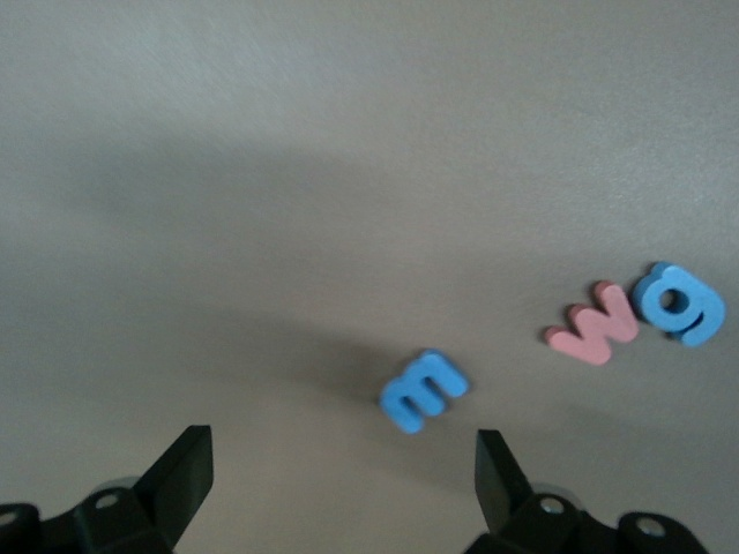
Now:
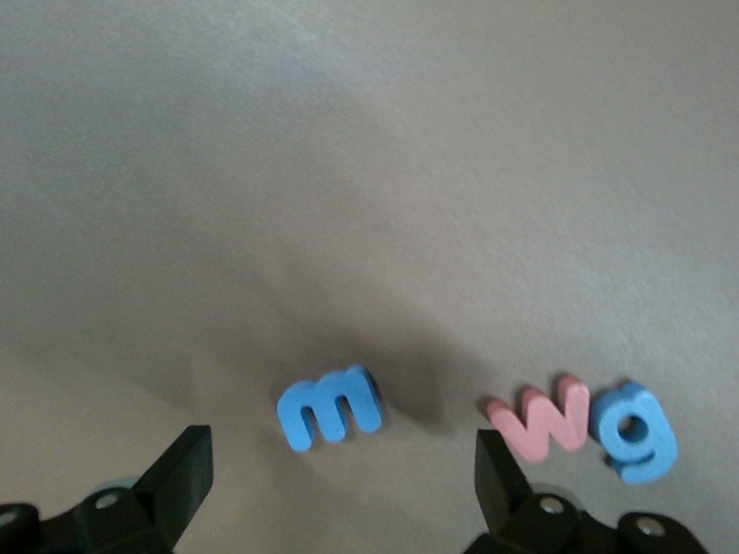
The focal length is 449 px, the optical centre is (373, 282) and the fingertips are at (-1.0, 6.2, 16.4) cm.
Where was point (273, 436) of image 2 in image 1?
[385, 430]
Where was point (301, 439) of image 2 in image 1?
[411, 423]
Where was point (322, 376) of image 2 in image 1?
[405, 369]
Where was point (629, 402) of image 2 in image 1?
[659, 280]
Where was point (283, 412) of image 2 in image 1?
[387, 408]
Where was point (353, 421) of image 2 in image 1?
[444, 393]
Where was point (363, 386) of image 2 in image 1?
[438, 363]
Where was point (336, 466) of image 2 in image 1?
[447, 434]
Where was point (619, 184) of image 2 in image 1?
[564, 114]
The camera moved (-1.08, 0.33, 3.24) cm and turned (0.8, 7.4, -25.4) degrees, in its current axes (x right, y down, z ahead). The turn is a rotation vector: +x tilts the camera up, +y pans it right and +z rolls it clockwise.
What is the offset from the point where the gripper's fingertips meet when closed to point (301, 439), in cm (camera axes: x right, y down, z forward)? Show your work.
Same point in image 1: (411, 423)
Lens distortion: small
Corrected for the turn = (411, 423) rotated by (-0.8, -7.4, 25.4) degrees = (289, 421)
Parallax in y = 421 − 439 = -18 px
Pixels from centre = 421 − 282 = 139 px
Depth = (focal length × move down − pixels from centre × move ahead) / parallax = (449 × 0.33 − 139 × 3.24) / (-18) = (148.17 − 450.36) / (-18) = -302.19 / (-18) = 16.8 cm
Right of the camera = (x − centre x) × depth / focal length = (301 − 373) × 16.8 / 449 = -2.7 cm
Down from the camera = (y − centre y) × depth / focal length = (439 − 282) × 16.8 / 449 = 5.9 cm
Offset = (right, down, depth) − fingertips = (-2.7, 5.9, 16.8) − (-1.0, 6.2, 16.4) = (-1.7, -0.3, 0.4) cm
If I closed now, would that point be between the fingertips? yes
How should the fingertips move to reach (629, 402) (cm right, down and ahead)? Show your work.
Same point in image 1: (659, 280)
Lens distortion: small
Corrected for the turn = (659, 280) rotated by (-0.8, -7.4, 25.4) degrees = (560, 389)
Parallax in x = 560 − 629 = -69 px
Pixels from centre = 560 − 373 = 187 px
Depth = (focal length × move right − pixels from centre × move ahead) / parallax = (449 × (-1.08) − 187 × 3.24) / (-69) = (-484.92 − 605.88) / (-69) = -1090.8 / (-69) = 15.8 cm
Right of the camera = (x − centre x) × depth / focal length = (629 − 373) × 15.8 / 449 = 9.0 cm
Down from the camera = (y − centre y) × depth / focal length = (402 − 282) × 15.8 / 449 = 4.2 cm
Offset = (right, down, depth) − fingertips = (9.0, 4.2, 15.8) − (-1.0, 6.2, 16.4) = (10.0, -2.0, -0.6) cm
If I closed now, would that point be between the fingertips? no
